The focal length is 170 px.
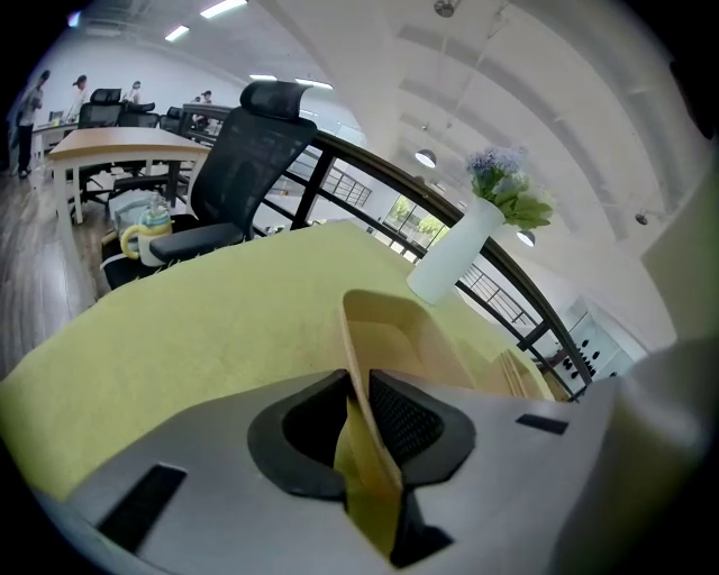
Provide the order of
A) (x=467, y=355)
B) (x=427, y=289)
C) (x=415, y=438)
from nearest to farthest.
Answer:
1. (x=415, y=438)
2. (x=467, y=355)
3. (x=427, y=289)

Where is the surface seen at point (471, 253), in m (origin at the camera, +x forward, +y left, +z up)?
(0.303, -0.223, 0.067)

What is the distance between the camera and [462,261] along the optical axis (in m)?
0.310

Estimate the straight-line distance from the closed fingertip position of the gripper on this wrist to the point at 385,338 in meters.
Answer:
0.059

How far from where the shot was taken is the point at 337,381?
0.093 m

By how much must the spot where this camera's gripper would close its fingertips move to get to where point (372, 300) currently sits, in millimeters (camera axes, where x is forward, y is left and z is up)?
(53, -4, 40)

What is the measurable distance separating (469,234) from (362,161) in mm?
514

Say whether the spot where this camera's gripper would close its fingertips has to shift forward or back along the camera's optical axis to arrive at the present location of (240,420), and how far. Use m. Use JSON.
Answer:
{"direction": "back", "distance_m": 0.063}

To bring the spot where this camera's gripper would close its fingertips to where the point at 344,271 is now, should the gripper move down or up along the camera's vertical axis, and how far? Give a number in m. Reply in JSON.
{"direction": "up", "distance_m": 0.077}

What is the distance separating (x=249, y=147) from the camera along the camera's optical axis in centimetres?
45.5

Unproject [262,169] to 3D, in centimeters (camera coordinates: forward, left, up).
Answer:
(47.6, 34.3, 41.2)

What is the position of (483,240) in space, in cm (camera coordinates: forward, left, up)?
(29.4, -25.0, 9.2)

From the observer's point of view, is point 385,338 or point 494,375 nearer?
point 385,338

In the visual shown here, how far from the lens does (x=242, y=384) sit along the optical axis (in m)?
0.083

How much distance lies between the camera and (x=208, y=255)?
0.136m

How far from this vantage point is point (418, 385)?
0.266 feet

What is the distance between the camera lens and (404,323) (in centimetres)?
17.9

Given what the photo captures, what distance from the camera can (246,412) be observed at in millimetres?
52

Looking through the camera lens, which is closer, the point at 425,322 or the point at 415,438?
the point at 415,438

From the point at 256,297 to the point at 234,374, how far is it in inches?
2.84

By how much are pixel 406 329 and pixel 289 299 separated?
0.127 metres

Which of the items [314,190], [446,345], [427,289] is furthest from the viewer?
[314,190]

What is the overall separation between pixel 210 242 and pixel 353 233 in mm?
356

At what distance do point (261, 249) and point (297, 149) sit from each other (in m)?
0.506

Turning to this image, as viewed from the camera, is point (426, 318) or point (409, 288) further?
point (409, 288)

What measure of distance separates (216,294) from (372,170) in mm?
669

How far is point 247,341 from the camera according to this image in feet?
0.346
